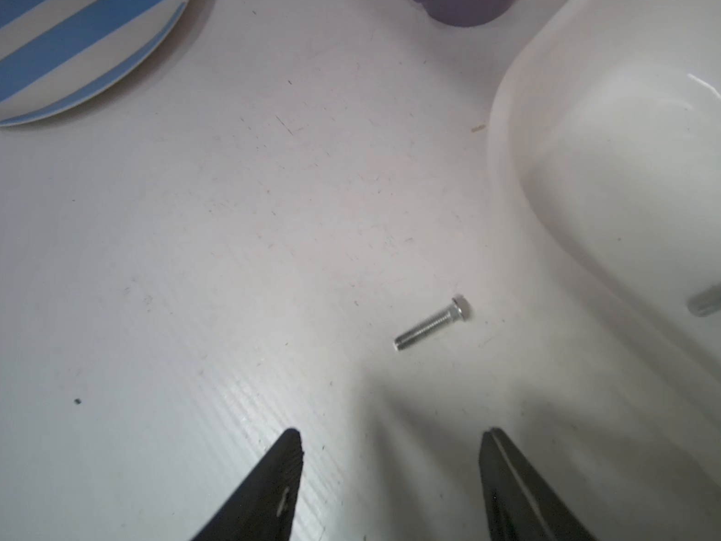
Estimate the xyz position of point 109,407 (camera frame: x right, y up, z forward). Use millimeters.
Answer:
(-112, -58, 152)

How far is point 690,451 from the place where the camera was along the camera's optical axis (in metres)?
0.103

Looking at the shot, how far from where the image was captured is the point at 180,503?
135 millimetres

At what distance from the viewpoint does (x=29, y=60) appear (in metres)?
0.215

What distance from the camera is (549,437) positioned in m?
0.114

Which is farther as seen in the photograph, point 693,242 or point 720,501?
point 693,242

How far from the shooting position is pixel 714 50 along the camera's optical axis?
12.3 centimetres

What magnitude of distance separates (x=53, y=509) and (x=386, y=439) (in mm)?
144

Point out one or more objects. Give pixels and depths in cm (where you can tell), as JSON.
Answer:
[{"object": "loose screw", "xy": [433, 323], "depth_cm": 13.3}, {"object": "blue-striped plate", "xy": [42, 52], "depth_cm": 21.6}, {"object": "box", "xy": [502, 137]}]

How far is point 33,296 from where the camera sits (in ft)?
0.575

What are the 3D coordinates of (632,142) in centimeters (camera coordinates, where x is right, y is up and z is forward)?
(12.9, 5.6, 13.4)

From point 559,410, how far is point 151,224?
0.210 metres

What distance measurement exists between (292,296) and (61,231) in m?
0.137

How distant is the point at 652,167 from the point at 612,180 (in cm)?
1.9

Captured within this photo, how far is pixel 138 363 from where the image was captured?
0.155 m

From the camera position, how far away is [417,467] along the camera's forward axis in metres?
0.120

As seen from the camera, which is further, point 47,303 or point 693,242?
point 47,303
